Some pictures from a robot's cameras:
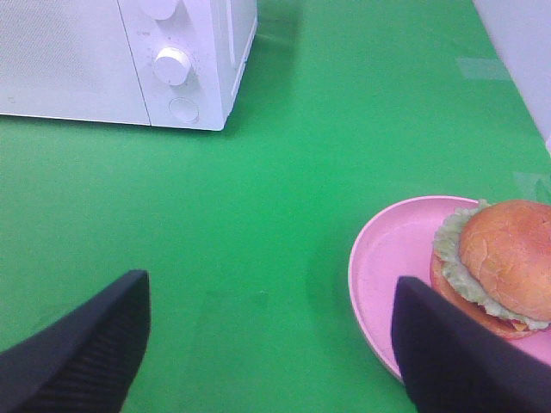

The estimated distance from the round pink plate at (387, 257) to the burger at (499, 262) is 10.8 cm.
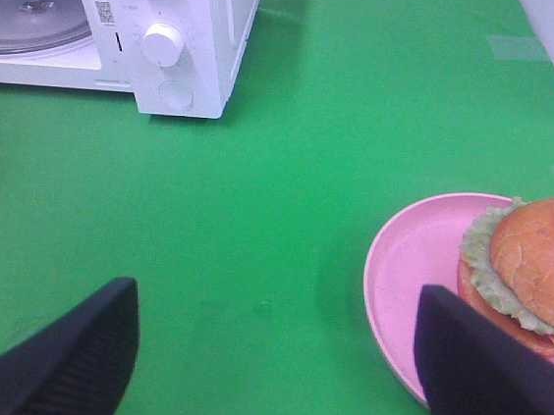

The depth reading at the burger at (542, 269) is 32.9 cm.
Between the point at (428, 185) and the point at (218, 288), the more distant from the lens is the point at (428, 185).
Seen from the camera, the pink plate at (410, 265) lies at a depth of 42.1 cm.
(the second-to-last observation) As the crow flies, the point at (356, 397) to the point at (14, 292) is 32.0 cm.
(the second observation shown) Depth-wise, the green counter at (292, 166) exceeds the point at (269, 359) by 12.7 cm.
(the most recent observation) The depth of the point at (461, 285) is 38.6 cm.
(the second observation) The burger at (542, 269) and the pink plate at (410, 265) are 11.2 cm apart.
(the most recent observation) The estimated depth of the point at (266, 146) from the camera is 52.3 cm.
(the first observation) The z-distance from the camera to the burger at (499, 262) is 33.2 cm.
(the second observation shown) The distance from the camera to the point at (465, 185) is 48.7 cm.
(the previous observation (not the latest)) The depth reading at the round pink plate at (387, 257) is 42.0 cm.
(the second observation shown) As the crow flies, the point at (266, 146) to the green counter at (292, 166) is 4.0 cm.
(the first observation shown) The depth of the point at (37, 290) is 40.4 cm.
